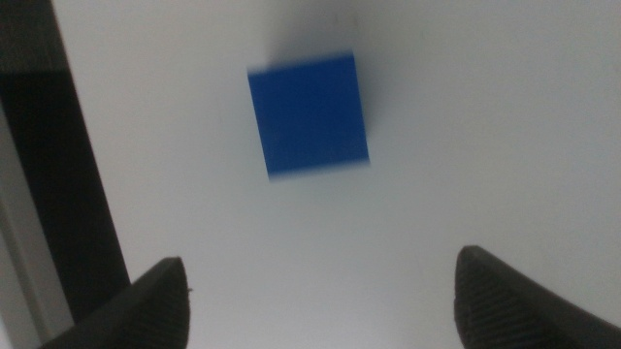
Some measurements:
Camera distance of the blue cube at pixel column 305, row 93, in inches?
7.7
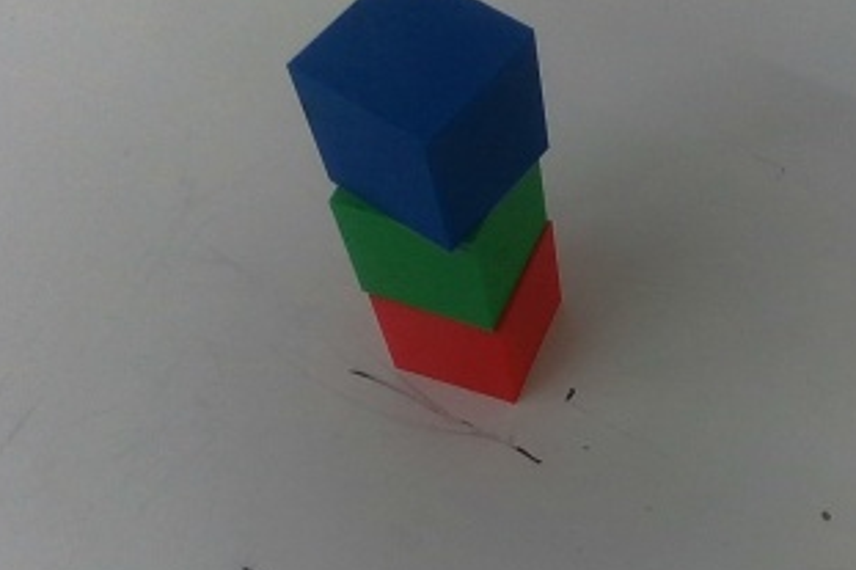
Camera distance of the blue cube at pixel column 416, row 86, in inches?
13.5
